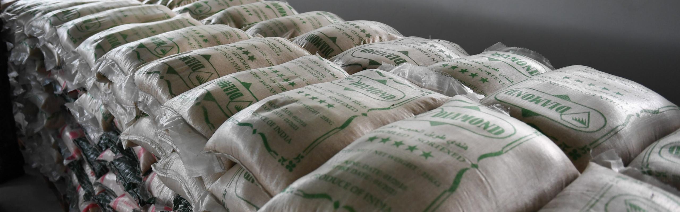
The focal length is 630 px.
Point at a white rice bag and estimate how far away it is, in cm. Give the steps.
Location: (345, 36)
Opposite edges: (294, 42), (396, 30)
Size in pixels = √((396 - 294)² + (42 - 30)²) = 103 px
Actual size ≈ 46.4 cm
Distance from the camera = focal length · actual size / size in pixels = 630 · 46.4 / 103 = 283.8 cm
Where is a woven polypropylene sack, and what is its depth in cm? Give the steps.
Location: (315, 124)
Opposite edges: (205, 149), (446, 96)
Size in pixels = √((446 - 205)² + (149 - 96)²) = 247 px
Actual size ≈ 73.3 cm
Distance from the camera = focal length · actual size / size in pixels = 630 · 73.3 / 247 = 187.0 cm
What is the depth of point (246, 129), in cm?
185.1
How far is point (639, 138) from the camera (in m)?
1.889
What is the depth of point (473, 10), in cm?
320.0
